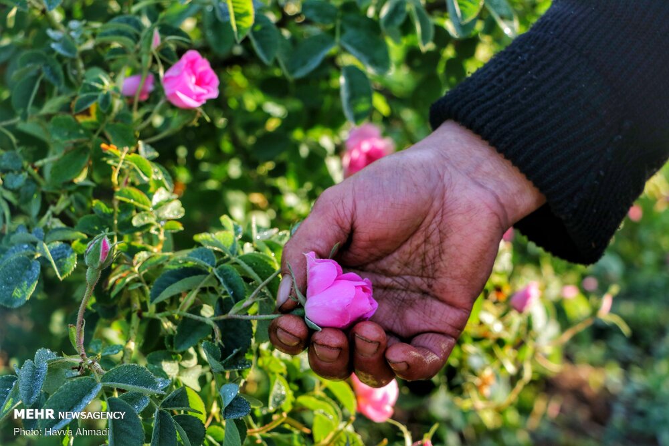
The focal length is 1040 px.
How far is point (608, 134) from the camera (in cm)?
61.7
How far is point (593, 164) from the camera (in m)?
0.615
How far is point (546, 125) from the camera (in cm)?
60.9
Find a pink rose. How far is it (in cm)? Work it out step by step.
Location: (336, 295)
Edge pixels: (305, 255), (366, 319)
Apparent span = √((366 - 305)² + (319 - 255)²) = 88 px
True span ≈ 4.3 cm
Distance = focal length × true span / apparent span = 1040 × 4.3 / 88 = 50.8 cm
